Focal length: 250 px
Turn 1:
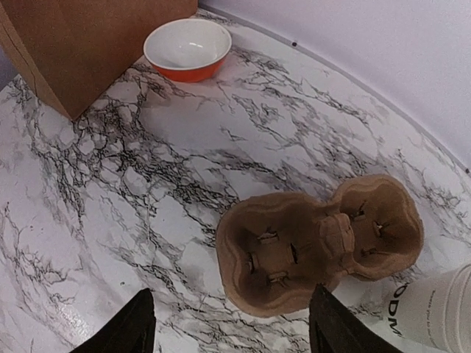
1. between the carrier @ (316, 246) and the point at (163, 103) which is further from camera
The point at (163, 103).
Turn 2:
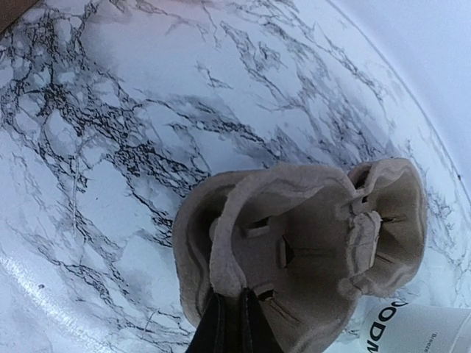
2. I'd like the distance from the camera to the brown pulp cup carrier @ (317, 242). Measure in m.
0.148 m.
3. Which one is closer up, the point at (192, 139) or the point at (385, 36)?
The point at (192, 139).
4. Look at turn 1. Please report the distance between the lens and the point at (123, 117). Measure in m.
0.315 m.
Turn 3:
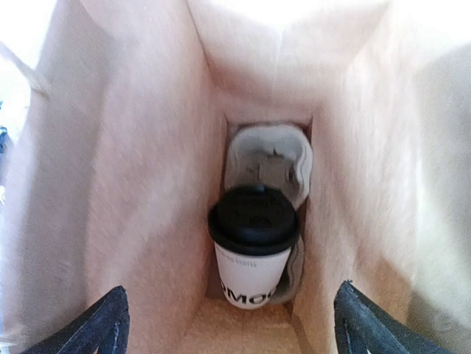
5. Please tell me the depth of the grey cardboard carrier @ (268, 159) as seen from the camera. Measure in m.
0.281 m.
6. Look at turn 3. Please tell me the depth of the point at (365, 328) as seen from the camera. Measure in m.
0.067 m.
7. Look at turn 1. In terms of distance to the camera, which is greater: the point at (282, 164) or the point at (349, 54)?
The point at (349, 54).
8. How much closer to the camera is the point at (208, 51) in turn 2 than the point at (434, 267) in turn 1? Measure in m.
0.045 m.
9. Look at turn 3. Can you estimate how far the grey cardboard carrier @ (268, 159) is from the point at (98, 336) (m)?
0.243 m.
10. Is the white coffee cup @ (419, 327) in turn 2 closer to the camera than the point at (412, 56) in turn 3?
No.
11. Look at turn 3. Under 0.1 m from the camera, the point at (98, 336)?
Yes.
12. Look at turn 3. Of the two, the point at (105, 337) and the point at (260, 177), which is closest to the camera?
The point at (105, 337).
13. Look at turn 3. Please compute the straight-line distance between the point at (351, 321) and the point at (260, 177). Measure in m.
0.210 m.
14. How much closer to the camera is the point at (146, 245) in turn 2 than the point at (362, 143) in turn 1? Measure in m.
0.151 m.
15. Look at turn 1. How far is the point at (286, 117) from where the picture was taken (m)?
0.326 m.
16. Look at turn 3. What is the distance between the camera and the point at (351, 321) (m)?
0.078 m.
